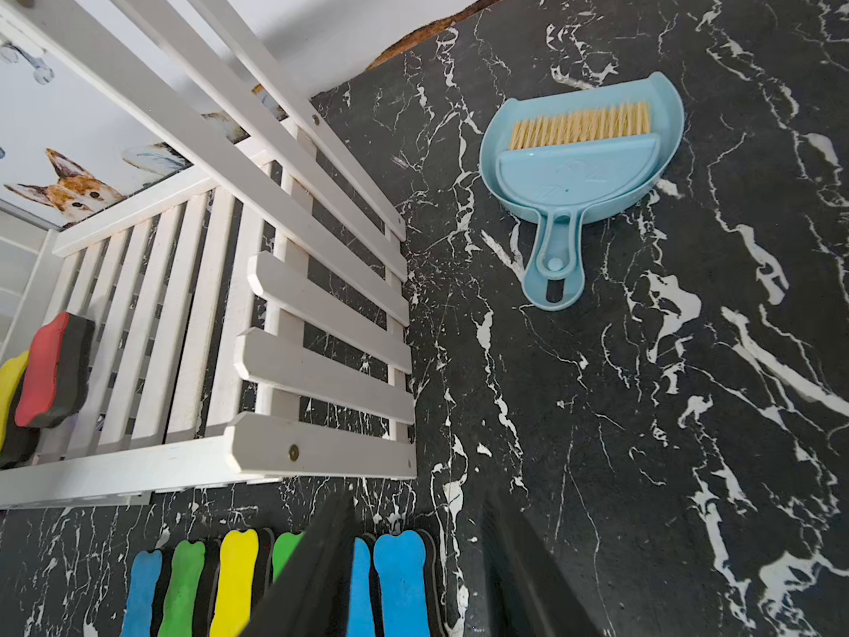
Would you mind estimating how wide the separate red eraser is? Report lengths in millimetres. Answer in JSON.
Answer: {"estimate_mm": 42}
